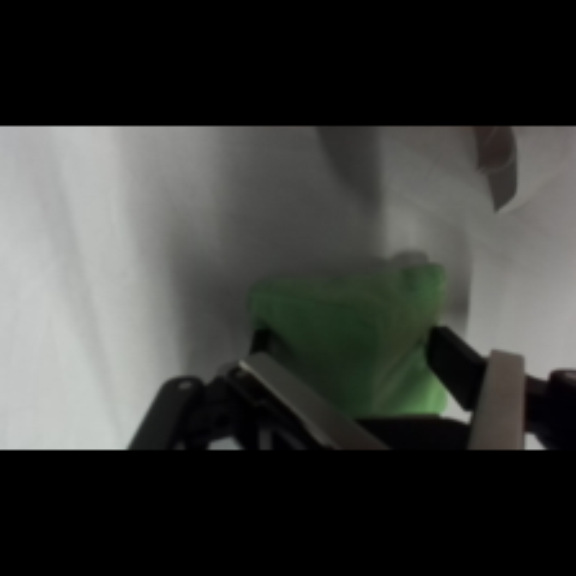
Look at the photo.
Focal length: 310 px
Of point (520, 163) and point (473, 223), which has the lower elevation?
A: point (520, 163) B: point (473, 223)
B: point (473, 223)
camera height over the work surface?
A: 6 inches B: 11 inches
A: 6 inches
